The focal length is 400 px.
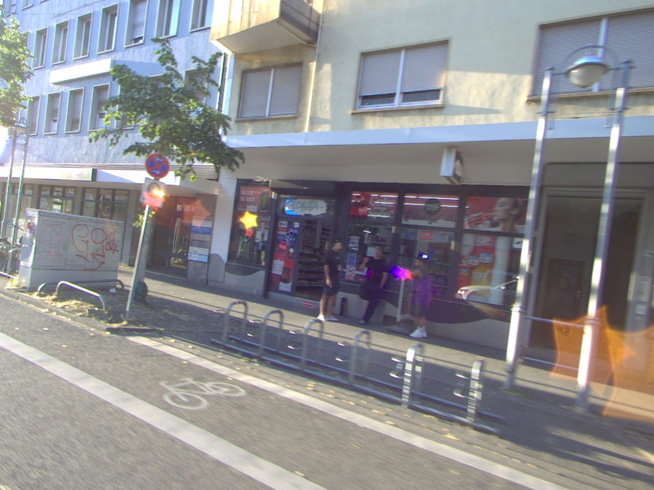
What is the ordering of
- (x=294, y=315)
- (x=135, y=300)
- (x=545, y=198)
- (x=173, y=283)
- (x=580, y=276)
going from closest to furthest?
(x=135, y=300) < (x=545, y=198) < (x=294, y=315) < (x=173, y=283) < (x=580, y=276)

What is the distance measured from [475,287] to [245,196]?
6802 mm

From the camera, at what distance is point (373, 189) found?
387 inches

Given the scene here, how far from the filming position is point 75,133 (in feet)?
54.0

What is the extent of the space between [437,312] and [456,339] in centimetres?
68

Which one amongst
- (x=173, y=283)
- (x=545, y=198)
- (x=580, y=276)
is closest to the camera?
(x=545, y=198)

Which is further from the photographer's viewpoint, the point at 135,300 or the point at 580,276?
the point at 580,276

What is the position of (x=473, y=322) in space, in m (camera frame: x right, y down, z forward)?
(3.07, 1.59, 8.63)

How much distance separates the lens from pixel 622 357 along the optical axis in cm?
875

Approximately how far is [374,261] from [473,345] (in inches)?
108

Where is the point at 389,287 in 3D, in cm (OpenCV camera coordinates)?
(147, 98, 960)

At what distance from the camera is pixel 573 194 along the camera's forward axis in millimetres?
8019

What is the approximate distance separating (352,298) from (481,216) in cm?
346

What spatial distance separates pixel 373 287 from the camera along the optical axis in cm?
942

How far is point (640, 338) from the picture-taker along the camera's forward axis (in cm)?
738

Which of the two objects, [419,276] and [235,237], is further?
[235,237]

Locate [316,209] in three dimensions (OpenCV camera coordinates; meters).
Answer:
(-0.30, -0.91, 10.70)

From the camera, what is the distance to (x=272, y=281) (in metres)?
11.2

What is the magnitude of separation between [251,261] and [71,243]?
15.2 ft

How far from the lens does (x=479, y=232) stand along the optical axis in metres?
8.74

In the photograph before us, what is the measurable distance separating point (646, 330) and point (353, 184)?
6.40 m

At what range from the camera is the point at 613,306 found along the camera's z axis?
9750 millimetres

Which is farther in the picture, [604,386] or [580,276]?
[580,276]
